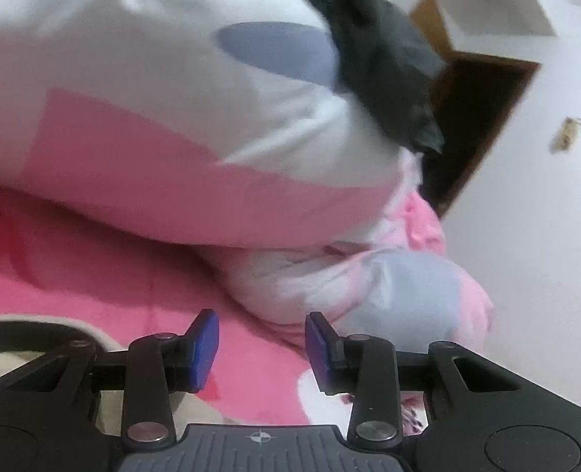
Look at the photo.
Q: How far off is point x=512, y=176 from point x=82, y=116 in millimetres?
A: That's roughly 2048mm.
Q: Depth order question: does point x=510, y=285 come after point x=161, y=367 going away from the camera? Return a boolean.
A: True
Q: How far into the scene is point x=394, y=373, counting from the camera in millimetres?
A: It's about 86mm away.
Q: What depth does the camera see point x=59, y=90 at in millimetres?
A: It's roughly 151mm from the lens.
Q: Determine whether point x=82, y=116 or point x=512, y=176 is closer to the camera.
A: Point x=82, y=116 is closer to the camera.
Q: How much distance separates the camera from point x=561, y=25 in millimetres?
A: It's 1745mm away.
